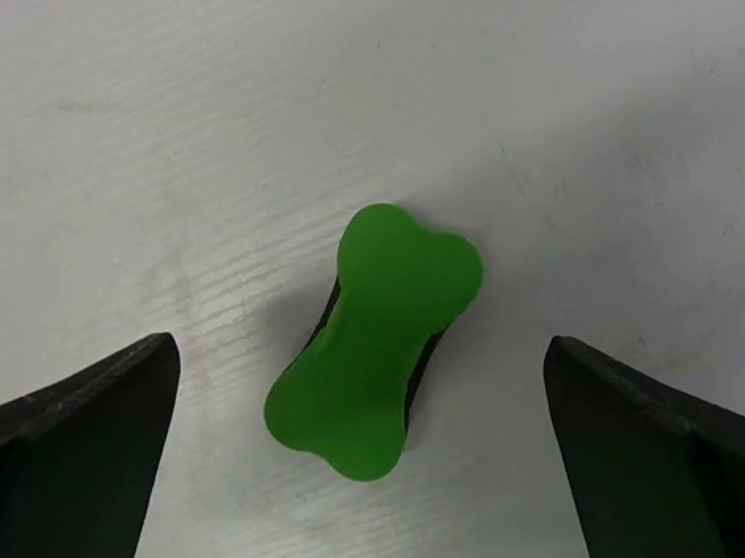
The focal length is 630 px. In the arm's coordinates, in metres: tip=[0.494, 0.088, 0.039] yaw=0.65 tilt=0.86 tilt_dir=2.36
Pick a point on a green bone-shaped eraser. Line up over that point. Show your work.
Green bone-shaped eraser: at (373, 343)
Going straight down, the gripper lands at: (359, 330)
Error right in the image ≈ 0.004 m
Error up in the image ≈ -0.003 m
Image right, in the arm's axes = (cos(yaw), sin(yaw)) = (cos(0.65), sin(0.65)) = (0.796, 0.605)
Image up, in the arm's axes = (-sin(yaw), cos(yaw)) = (-0.605, 0.796)
Move = error right × image right + error up × image up = 0.004 × (0.796, 0.605) + (-0.003) × (-0.605, 0.796) = (0.005, 0.000) m
Goal = tip + move = (0.494, 0.088) + (0.005, 0.000) = (0.499, 0.088) m
Length of the move = √(0.005² + 0.000²) = 0.005 m
Lined up already (within 0.02 m)? 0.005 < 0.02, so yes
